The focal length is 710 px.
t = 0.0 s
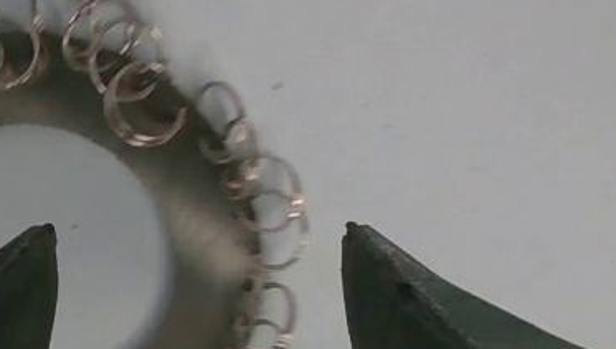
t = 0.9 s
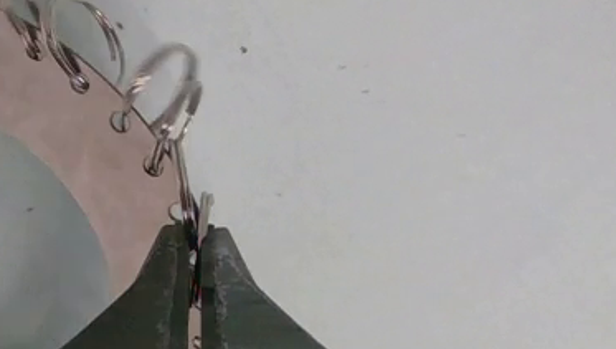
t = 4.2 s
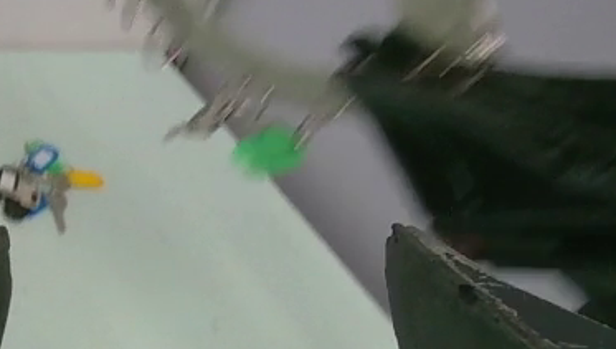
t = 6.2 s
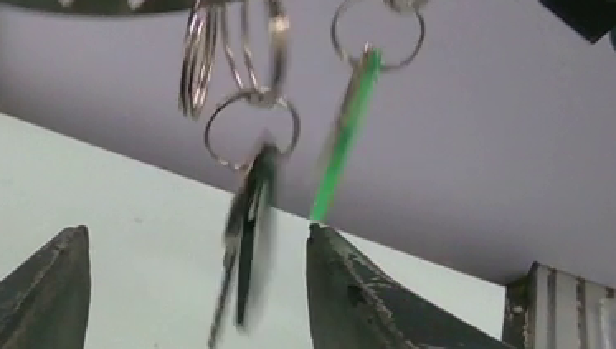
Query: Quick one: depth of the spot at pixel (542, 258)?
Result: roughly 82.0 centimetres
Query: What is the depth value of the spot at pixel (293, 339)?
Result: roughly 64.6 centimetres
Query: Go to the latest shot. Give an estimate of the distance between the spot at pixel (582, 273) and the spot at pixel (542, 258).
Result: roughly 4.2 centimetres
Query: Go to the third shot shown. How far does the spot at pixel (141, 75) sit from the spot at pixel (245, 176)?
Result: roughly 20.6 centimetres
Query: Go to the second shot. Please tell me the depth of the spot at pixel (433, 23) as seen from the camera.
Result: roughly 18.2 centimetres
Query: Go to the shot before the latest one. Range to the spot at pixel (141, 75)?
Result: roughly 97.3 centimetres
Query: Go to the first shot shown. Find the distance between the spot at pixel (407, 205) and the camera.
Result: roughly 21.6 centimetres
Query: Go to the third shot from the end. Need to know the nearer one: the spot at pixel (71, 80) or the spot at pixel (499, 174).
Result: the spot at pixel (71, 80)
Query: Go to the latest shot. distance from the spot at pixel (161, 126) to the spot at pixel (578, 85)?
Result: roughly 47.0 centimetres
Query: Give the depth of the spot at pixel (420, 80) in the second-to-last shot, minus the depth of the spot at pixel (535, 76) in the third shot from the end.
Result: 6.4 centimetres
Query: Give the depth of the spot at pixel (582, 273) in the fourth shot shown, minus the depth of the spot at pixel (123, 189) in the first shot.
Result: 60.6 centimetres
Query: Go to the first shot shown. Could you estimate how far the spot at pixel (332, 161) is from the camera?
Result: roughly 21.1 centimetres
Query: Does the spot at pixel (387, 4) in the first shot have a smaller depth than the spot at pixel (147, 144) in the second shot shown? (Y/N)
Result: N
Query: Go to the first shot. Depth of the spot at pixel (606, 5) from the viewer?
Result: roughly 20.6 centimetres
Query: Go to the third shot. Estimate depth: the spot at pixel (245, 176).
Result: roughly 95.1 centimetres
